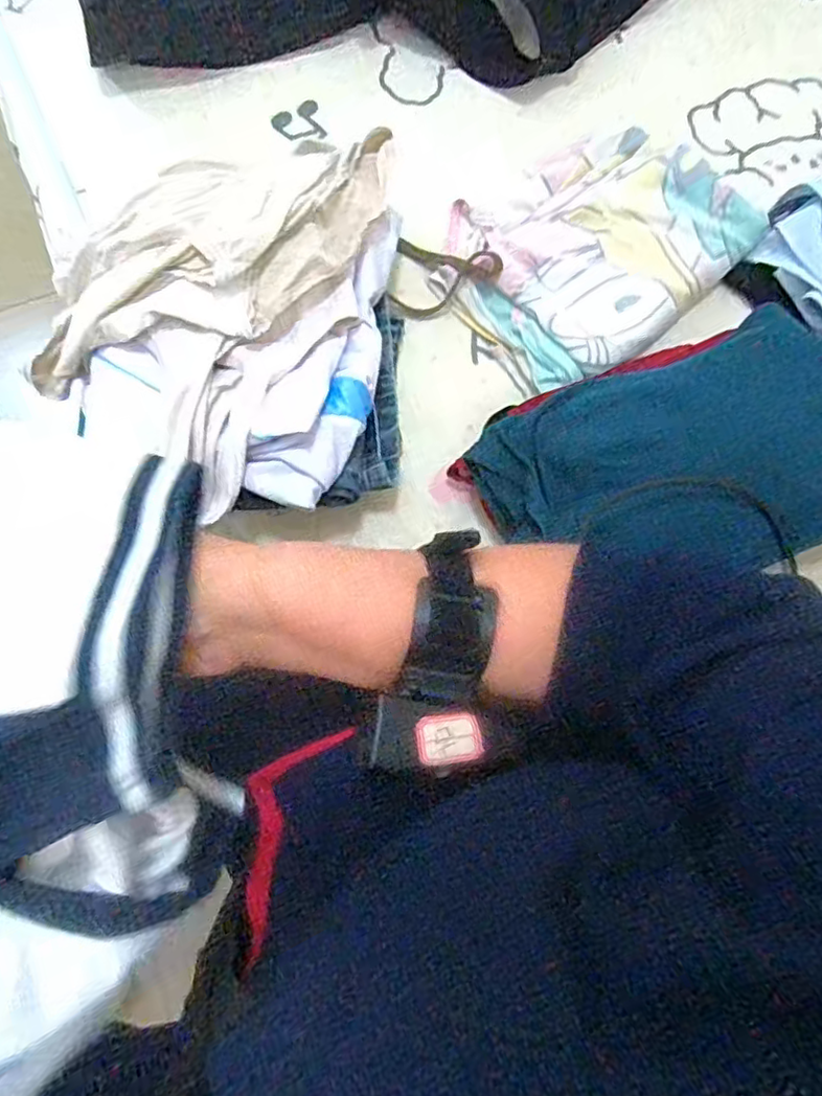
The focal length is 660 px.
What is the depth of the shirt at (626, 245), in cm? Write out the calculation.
Edge pixels: (469, 326), (745, 198)
Physical span ≈ 26.8 cm
Span in the image = √((745 − 469)² + (326 − 198)²) = 304 px
Depth = focal length × physical span ÷ span in the image = 660 × 26.8 ÷ 304 = 58.2 cm
